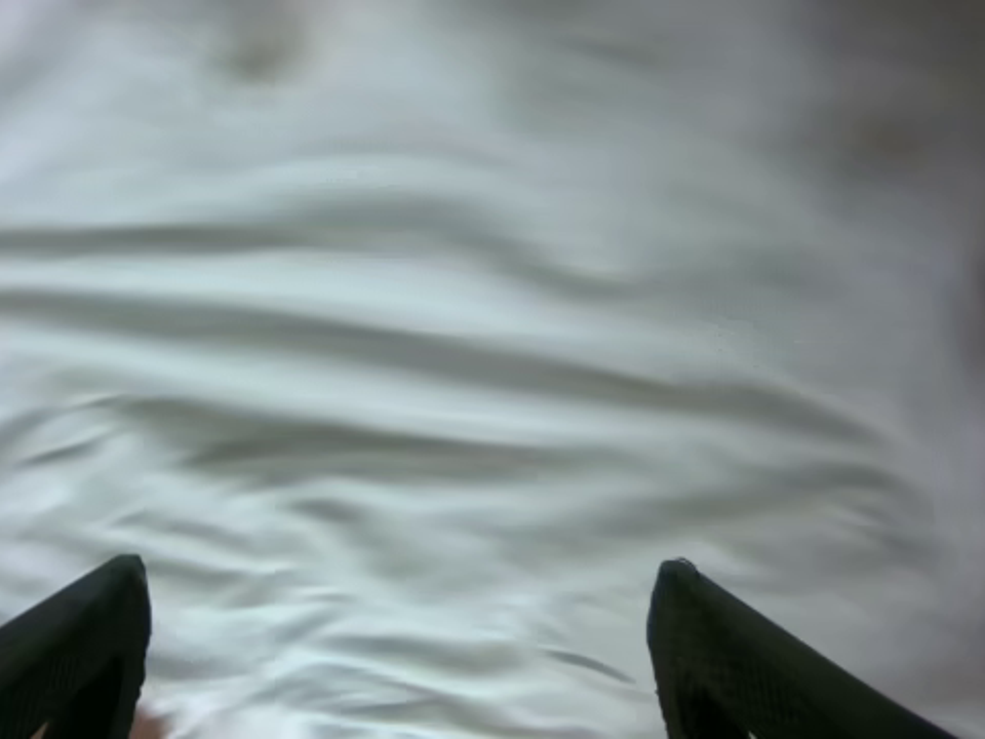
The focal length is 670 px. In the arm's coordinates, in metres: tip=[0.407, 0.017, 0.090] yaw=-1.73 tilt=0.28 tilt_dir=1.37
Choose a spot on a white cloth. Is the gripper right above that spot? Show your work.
White cloth: at (417, 308)
Going straight down, the gripper lands at: (503, 351)
Error right in the image ≈ -0.024 m
Error up in the image ≈ 0.009 m
Image right, in the arm's axes = (cos(yaw), sin(yaw)) = (cos(-1.73), sin(-1.73)) = (-0.159, -0.987)
Image up, in the arm's axes = (-sin(yaw), cos(yaw)) = (0.987, -0.159)
Move = error right · image right + error up · image up = -0.024 · (-0.159, -0.987) + 0.009 · (0.987, -0.159) = (0.013, 0.022) m
New position = tip + move = (0.407, 0.017) + (0.013, 0.022) = (0.420, 0.039) m
Length of the move = √(0.013² + 0.022²) = 0.026 m
Lined up (within 0.02 m)? 0.026 ≥ 0.02, so no
